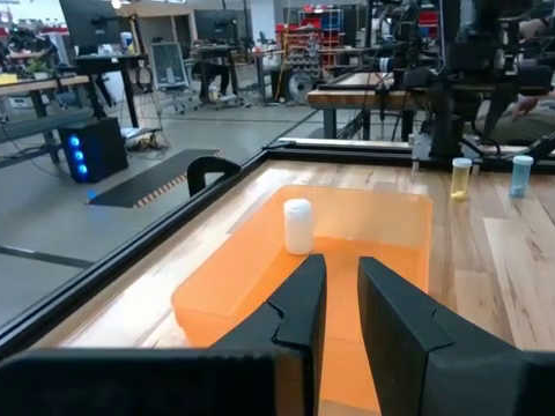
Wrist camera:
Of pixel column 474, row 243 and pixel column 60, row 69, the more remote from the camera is pixel column 60, row 69.
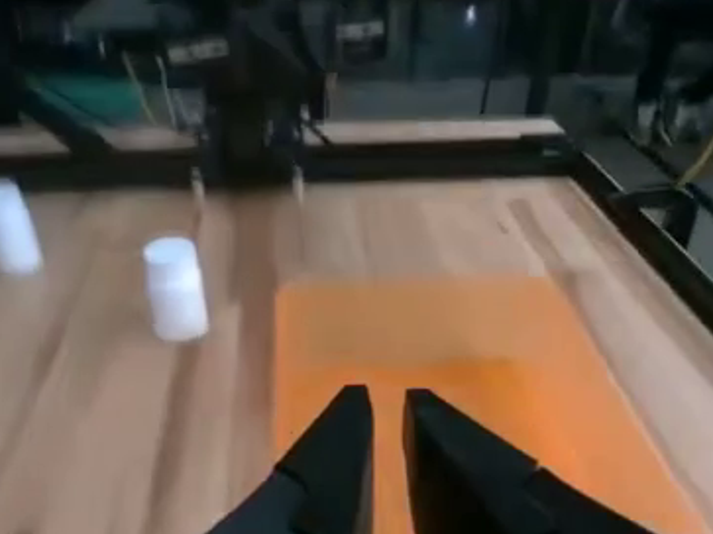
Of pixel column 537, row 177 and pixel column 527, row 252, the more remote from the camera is pixel column 537, row 177.
